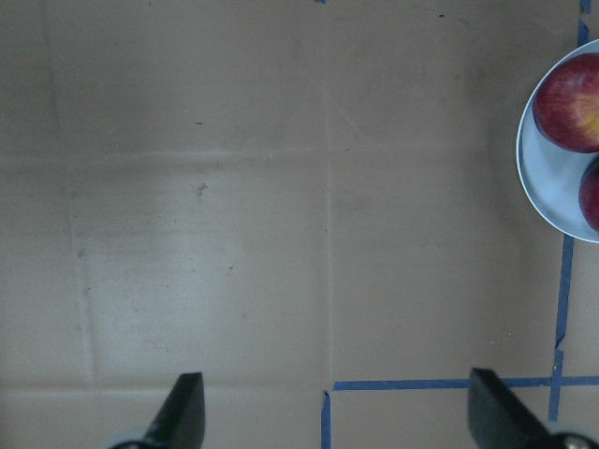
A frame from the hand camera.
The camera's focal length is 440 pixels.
Q1. The apple at [566, 98]: still ahead of the fingertips after they advance 40 cm in the direction they face? True or false?
A1. False.

Q2. For alignment with the apple at [566, 98], would you move the gripper left or right?
A2. That's right.

